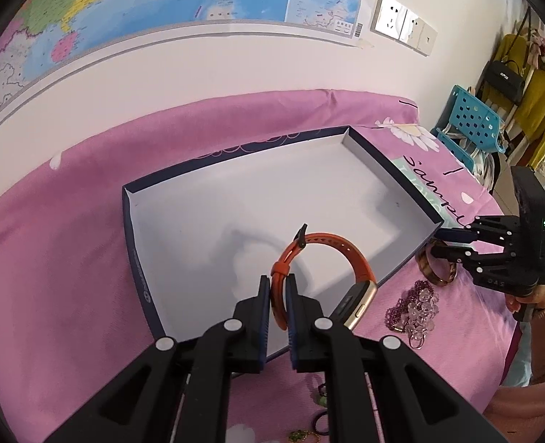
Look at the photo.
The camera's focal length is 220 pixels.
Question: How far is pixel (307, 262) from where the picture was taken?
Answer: 0.190 m

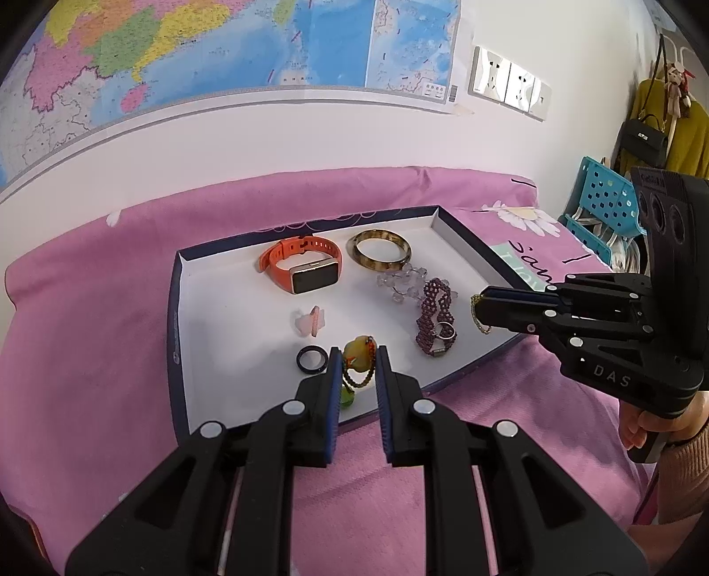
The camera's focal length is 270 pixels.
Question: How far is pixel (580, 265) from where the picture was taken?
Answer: 0.328 m

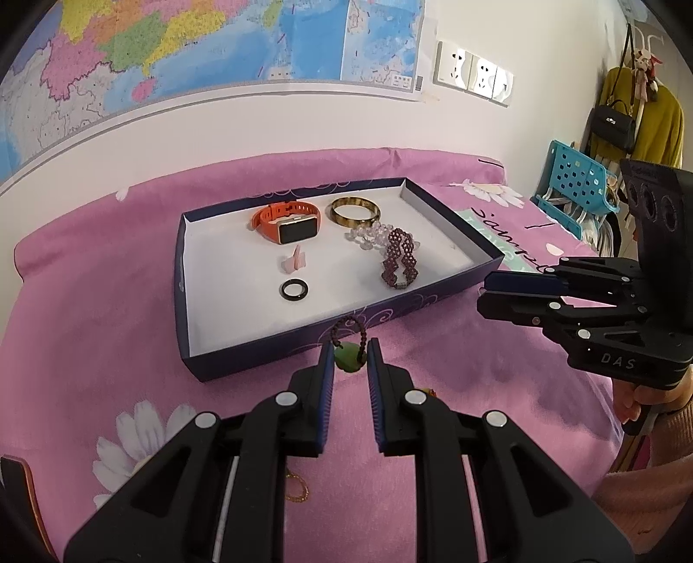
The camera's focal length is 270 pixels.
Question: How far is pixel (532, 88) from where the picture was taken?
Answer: 0.434 m

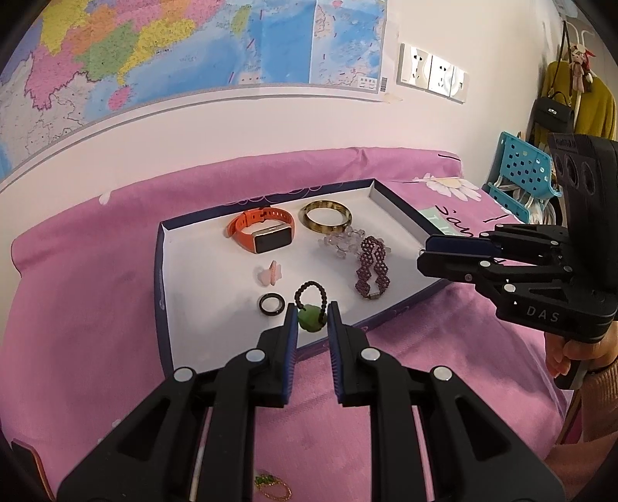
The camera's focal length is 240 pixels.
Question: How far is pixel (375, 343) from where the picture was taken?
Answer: 0.180 m

